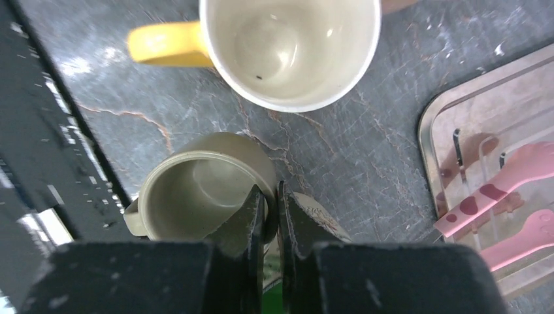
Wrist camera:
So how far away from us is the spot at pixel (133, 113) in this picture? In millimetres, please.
around 214 millimetres
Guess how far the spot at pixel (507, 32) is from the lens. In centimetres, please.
around 25.3 centimetres
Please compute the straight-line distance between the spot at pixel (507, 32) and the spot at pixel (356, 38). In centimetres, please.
around 21.0 centimetres
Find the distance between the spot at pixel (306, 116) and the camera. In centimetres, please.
around 23.9 centimetres
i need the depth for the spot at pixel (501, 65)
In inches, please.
around 10.2 inches
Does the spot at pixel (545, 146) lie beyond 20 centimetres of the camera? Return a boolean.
true
